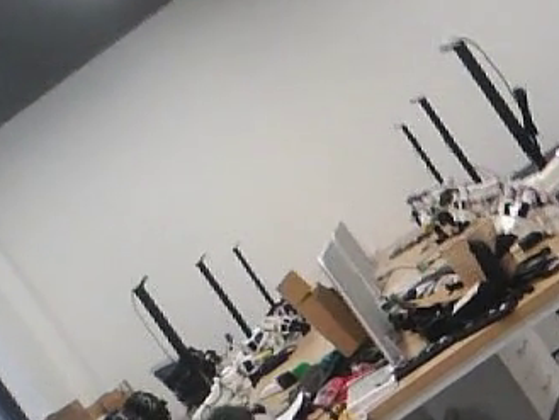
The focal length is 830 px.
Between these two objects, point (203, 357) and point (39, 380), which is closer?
point (203, 357)

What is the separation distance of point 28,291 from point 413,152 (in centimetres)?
253.7

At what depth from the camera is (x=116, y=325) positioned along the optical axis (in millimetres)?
5165

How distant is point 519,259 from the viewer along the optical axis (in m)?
1.954

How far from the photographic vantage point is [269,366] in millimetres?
3223

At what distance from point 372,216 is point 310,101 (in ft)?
2.502

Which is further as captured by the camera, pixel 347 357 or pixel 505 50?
pixel 505 50

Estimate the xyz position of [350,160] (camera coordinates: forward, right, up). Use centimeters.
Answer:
(480.2, 41.2, 28.5)

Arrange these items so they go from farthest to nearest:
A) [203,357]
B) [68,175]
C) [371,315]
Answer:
[68,175]
[203,357]
[371,315]

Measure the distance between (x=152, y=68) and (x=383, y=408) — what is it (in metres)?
3.689

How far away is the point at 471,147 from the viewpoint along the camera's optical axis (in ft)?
15.173

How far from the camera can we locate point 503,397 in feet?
9.873

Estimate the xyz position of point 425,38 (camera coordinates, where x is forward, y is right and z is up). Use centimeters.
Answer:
(466.4, 82.2, 96.5)

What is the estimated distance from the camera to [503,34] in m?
4.562

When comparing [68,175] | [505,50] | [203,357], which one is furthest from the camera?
[68,175]

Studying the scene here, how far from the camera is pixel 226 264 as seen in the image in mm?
4998

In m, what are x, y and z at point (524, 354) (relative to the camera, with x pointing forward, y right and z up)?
(3.144, 0.943, -0.557)

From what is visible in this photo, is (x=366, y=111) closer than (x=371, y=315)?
No

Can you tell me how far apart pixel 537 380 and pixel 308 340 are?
3.030ft

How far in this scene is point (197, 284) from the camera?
504.2 centimetres

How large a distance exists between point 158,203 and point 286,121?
0.919 m

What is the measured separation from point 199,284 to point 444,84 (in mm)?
1860

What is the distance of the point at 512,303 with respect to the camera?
1.732 m
